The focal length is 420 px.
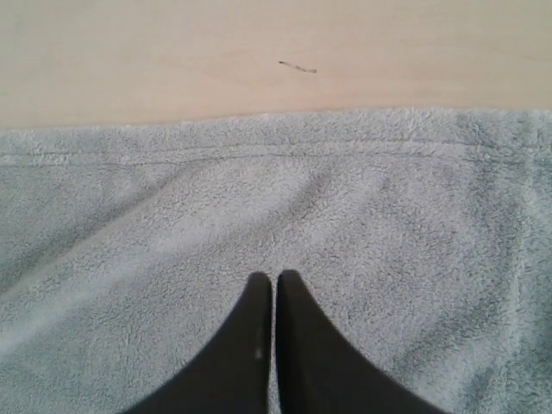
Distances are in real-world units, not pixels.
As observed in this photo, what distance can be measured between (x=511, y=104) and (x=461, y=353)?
4.31 inches

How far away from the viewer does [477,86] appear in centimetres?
19.3

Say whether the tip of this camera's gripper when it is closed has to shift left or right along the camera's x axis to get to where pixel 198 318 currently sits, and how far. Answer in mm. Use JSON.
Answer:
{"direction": "left", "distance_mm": 39}

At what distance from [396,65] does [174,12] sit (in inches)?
5.20

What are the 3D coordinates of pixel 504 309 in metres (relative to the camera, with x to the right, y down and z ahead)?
(0.096, 0.050, 0.179)

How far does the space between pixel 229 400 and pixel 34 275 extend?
0.233m

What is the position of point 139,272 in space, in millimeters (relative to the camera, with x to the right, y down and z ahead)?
(-74, 45, 235)

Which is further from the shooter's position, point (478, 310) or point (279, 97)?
point (279, 97)

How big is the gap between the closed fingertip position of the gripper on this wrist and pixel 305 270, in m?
0.090

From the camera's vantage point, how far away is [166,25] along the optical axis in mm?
251

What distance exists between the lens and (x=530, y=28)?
0.622 feet

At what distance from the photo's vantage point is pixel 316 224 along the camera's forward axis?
8.25 inches

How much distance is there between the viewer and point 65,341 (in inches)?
9.45

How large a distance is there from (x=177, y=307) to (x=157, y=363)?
0.101 ft

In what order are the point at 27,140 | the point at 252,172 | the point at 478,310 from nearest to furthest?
1. the point at 478,310
2. the point at 252,172
3. the point at 27,140

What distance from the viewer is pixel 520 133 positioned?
18.3cm

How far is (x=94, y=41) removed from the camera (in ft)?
0.871

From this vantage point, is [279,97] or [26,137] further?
[26,137]

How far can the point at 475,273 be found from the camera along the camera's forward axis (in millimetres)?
185

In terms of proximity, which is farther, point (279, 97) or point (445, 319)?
point (279, 97)

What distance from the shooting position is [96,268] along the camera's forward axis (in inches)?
9.56

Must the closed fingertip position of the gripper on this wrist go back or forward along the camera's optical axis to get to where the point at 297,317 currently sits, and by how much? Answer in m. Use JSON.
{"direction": "back", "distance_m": 0.030}

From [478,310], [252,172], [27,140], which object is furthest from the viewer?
[27,140]

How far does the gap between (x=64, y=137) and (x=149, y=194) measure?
0.070m

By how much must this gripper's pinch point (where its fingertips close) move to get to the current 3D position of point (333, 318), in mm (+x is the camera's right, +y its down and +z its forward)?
(28, 29, 81)

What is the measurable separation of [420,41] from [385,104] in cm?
3.3

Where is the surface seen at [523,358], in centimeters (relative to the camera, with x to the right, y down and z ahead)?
(10.1, 6.8, 17.4)
